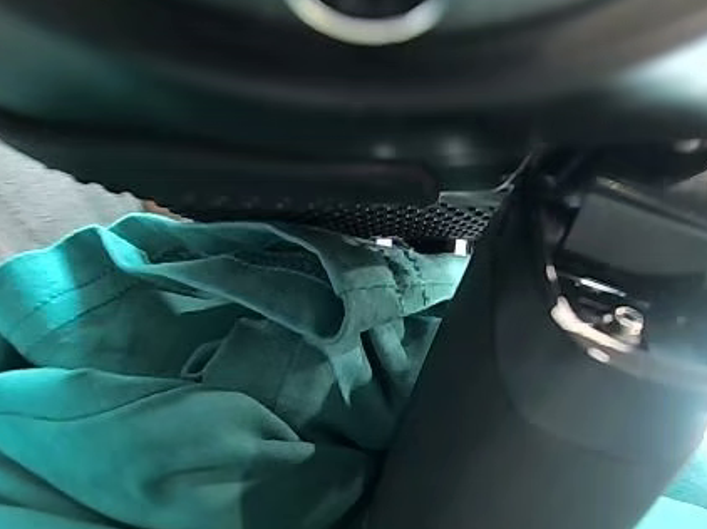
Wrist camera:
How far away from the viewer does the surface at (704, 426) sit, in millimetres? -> 59 millimetres
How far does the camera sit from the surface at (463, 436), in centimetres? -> 7.0 centimetres
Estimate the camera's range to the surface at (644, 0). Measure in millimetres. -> 47 millimetres
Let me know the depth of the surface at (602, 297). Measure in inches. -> 2.5 inches
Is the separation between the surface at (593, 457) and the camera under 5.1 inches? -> Yes
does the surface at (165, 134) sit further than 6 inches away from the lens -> No
